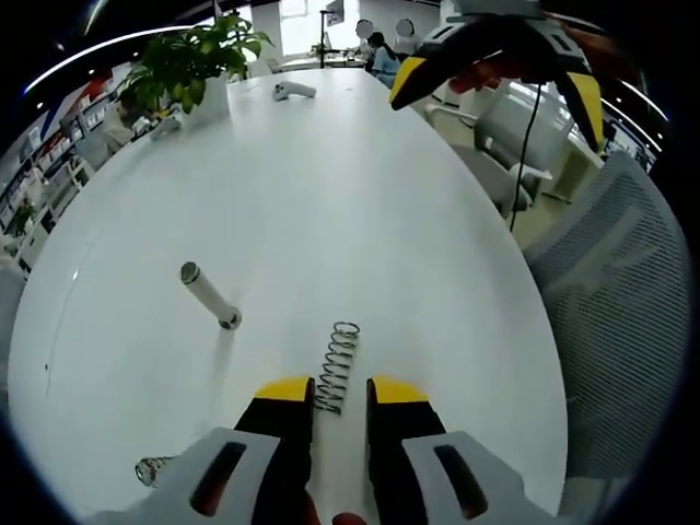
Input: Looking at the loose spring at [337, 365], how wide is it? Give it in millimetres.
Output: 17 millimetres
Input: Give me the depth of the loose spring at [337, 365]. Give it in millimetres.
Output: 128 millimetres
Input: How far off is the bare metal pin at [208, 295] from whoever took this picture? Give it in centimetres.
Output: 11.2 centimetres
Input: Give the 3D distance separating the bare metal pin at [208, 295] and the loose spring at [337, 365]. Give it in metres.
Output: 0.084 metres
